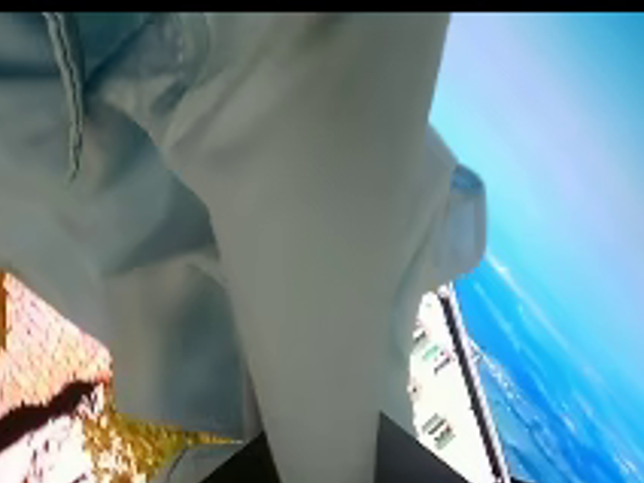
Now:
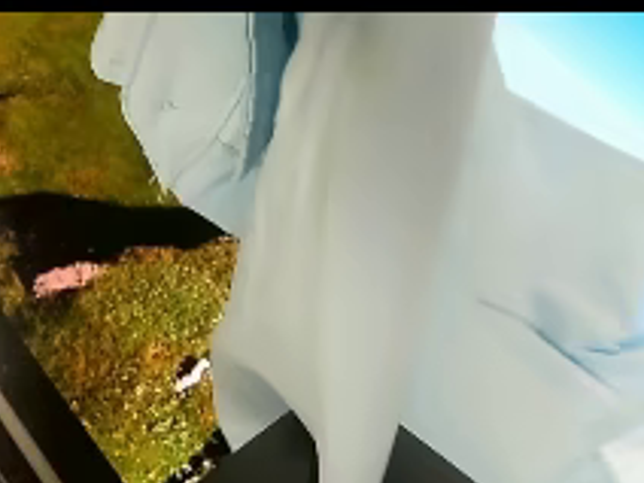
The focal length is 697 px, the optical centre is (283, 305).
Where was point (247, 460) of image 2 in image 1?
on the gripper
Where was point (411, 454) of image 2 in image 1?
on the gripper
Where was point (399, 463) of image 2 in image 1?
on the gripper
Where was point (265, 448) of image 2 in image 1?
on the gripper
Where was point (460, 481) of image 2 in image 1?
on the gripper
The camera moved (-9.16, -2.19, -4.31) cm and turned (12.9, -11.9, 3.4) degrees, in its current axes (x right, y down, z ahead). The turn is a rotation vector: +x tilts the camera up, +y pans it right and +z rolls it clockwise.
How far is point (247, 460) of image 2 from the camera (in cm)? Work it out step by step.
In image 1: it moves with the camera, so can't triangulate
Depth by eye ≈ 12.2 cm
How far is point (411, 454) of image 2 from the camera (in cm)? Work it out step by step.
In image 1: it moves with the camera, so can't triangulate
Depth by eye ≈ 12.5 cm
